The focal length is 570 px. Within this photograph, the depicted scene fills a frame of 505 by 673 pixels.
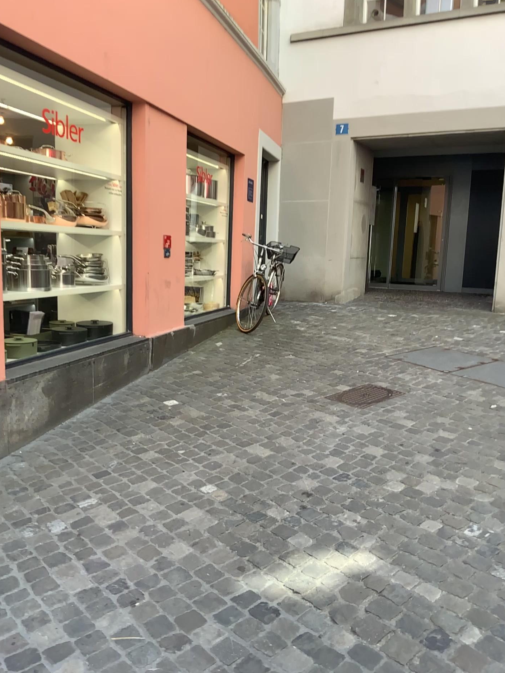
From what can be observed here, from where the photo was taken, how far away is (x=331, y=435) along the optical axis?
3.49 metres

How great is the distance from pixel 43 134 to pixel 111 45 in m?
0.87

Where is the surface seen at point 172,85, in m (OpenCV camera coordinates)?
(-0.68, -2.14, 4.89)

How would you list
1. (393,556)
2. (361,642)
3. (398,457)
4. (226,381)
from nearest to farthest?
(361,642) < (393,556) < (398,457) < (226,381)

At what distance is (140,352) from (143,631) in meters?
3.05

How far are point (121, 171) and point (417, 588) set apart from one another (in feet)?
12.5

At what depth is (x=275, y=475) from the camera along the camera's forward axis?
2.98m

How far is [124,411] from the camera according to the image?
13.0 feet

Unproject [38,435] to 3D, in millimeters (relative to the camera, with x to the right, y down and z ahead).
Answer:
(-1312, 607, 3518)

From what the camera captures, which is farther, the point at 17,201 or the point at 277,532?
the point at 17,201

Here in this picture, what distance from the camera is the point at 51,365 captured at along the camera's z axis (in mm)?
3654

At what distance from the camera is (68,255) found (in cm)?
454

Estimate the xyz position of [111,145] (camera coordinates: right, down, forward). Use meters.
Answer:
(-1.16, -1.57, 4.70)

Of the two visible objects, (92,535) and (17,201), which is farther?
(17,201)

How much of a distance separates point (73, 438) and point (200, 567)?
1.58m

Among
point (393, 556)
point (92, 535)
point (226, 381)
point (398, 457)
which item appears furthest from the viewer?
point (226, 381)

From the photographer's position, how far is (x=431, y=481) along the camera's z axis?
2846mm

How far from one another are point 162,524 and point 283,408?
1628 mm

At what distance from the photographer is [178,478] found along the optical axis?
297 centimetres

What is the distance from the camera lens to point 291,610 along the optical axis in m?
1.97

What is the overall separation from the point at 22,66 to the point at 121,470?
2.53 meters

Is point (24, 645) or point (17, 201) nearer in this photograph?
point (24, 645)

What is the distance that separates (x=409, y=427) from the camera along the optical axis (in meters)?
3.57
